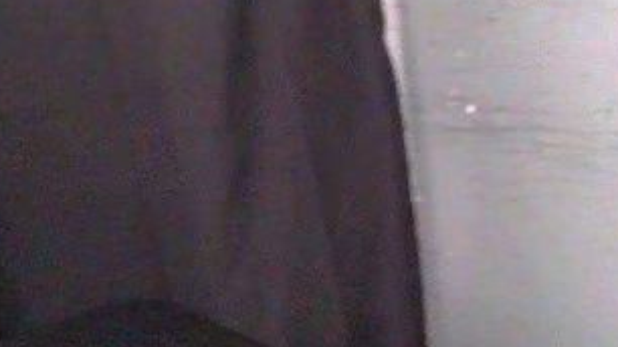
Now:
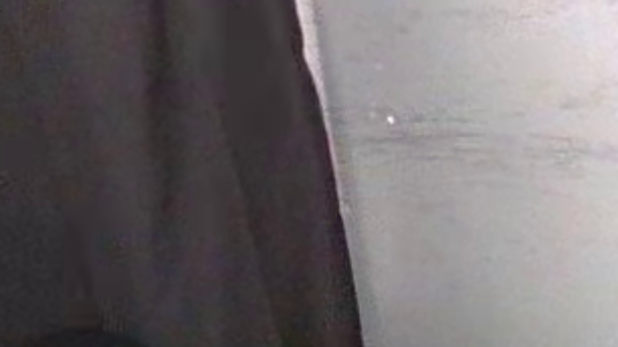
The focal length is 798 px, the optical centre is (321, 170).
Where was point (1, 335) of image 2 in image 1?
[72, 302]
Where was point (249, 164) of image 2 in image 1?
[323, 146]
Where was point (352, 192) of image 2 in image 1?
[425, 181]
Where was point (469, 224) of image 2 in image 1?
[546, 220]
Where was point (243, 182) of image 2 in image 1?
[316, 164]
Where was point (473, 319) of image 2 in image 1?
[543, 317]
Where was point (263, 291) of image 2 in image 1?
[330, 274]
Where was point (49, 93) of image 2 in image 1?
[131, 66]
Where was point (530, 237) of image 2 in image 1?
[609, 236]
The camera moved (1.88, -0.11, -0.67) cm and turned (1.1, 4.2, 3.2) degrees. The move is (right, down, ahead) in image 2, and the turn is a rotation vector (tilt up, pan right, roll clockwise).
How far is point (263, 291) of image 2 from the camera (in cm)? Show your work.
Same point in image 1: (330, 274)
Lens distortion: small
Without the rotation = (330, 274) rotated by (-1.1, -4.2, -3.2) degrees = (278, 291)
Shift in x = 278 - 263 = 15 px
Pixels from centre = 278 - 321 = -43 px
Depth = (focal length * move right - pixels from centre * move ahead) / shift = (798 * 1.88 - (-43) * (-0.67)) / 15 = (1500.24 - 28.81) / 15 = 1471.43 / 15 = 98.1 cm
